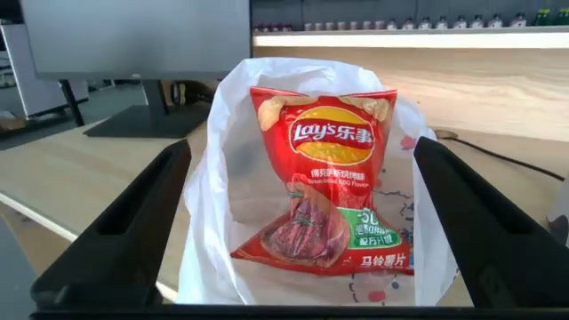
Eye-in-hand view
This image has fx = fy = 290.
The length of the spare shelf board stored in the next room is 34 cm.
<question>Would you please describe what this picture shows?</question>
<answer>A red packet of Lay's potato chips sits in an open white plastic bag on a light wooden table, between two black gripper fingers, with a monitor to the left and a row of small bottles on a shelf behind.</answer>
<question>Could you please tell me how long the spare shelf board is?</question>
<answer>34 cm</answer>
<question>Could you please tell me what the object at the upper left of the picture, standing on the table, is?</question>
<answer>It is a computer monitor on a black stand.</answer>
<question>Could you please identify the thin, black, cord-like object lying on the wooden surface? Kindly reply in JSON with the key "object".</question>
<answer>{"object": "cable"}</answer>
<question>Find the distance between the crisps at pixel x=334, y=186 and the camera. Use centimetres.</question>
<answer>~23.5 centimeters</answer>
<question>Distance between the shopping bag at pixel x=222, y=204 and the crisps at pixel x=334, y=186 please
Use centimetres.</question>
<answer>~9.1 centimeters</answer>
